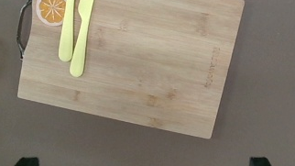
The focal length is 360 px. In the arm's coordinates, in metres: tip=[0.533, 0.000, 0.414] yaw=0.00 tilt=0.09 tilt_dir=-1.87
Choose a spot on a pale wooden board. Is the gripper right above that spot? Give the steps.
Pale wooden board: pixel (147, 54)
Where the gripper would land: (167, 26)
Error right in the image ≈ -0.034 m
Error up in the image ≈ -0.045 m
Image right, in the arm's axes = (cos(yaw), sin(yaw)) = (cos(0.00), sin(0.00)) = (1.000, 0.000)
Image up, in the arm's axes = (-sin(yaw), cos(yaw)) = (0.000, 1.000)
Move = error right × image right + error up × image up = -0.034 × (1.000, 0.000) + (-0.045) × (0.000, 1.000) = (-0.034, -0.045) m
New position = tip + move = (0.533, 0.000) + (-0.034, -0.045) = (0.499, -0.045) m
Distance to move = √((-0.034)² + (-0.045)²) = 0.056 m
Lined up (within 0.02 m)? 0.056 ≥ 0.02, so no
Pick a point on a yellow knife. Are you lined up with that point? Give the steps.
Yellow knife: pixel (83, 22)
Where the gripper would land: (167, 26)
Error right in the image ≈ -0.132 m
Error up in the image ≈ 0.010 m
Image right, in the arm's axes = (cos(yaw), sin(yaw)) = (cos(0.00), sin(0.00)) = (1.000, 0.000)
Image up, in the arm's axes = (-sin(yaw), cos(yaw)) = (0.000, 1.000)
Move = error right × image right + error up × image up = -0.132 × (1.000, 0.000) + 0.010 × (0.000, 1.000) = (-0.132, 0.010) m
New position = tip + move = (0.533, 0.000) + (-0.132, 0.010) = (0.401, 0.010) m
Distance to move = √((-0.132)² + 0.010²) = 0.132 m
Lined up (within 0.02 m)? 0.132 ≥ 0.02, so no
